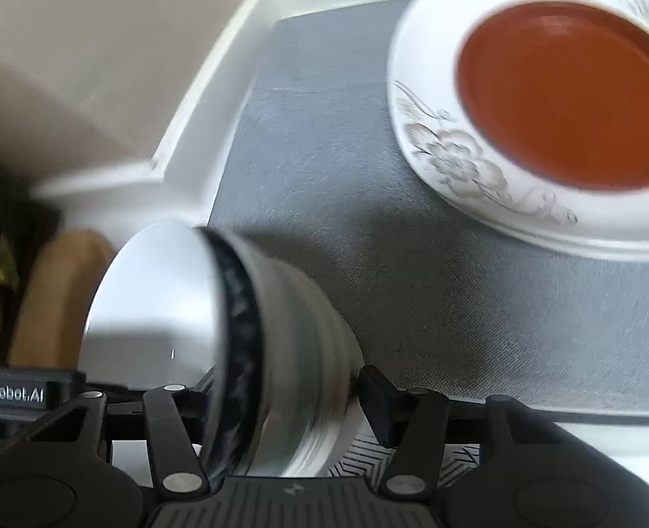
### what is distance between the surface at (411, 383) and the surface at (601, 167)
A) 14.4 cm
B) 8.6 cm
A) 14.4 cm

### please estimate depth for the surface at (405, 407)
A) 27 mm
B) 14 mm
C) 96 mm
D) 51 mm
C) 96 mm

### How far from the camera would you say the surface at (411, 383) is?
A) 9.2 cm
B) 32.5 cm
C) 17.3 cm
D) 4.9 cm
C) 17.3 cm

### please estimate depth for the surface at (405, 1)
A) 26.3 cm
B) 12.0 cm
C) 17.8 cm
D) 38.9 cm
A) 26.3 cm

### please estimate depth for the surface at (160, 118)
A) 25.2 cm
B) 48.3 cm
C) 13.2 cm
A) 25.2 cm

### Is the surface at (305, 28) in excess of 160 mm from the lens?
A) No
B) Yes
B) Yes

